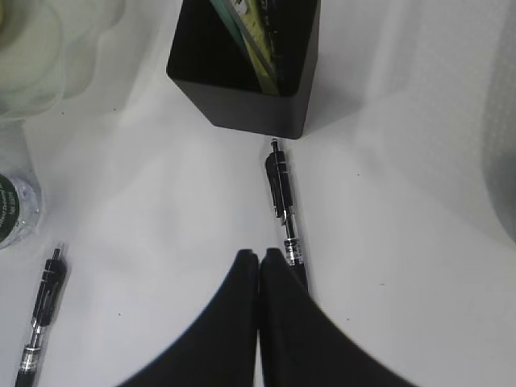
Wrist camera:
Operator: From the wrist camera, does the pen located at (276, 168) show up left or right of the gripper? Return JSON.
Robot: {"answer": "right"}
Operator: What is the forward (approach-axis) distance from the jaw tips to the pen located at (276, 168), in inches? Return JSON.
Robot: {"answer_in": 6.9}
